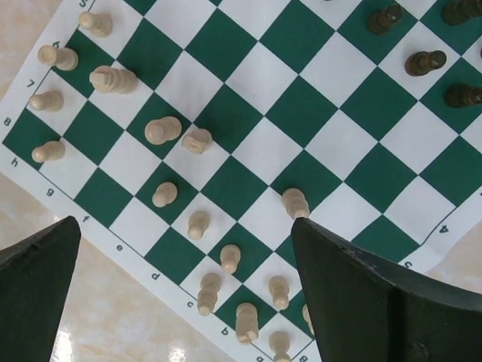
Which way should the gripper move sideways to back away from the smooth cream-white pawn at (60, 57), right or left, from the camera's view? right
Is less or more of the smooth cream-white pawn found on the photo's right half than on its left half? less
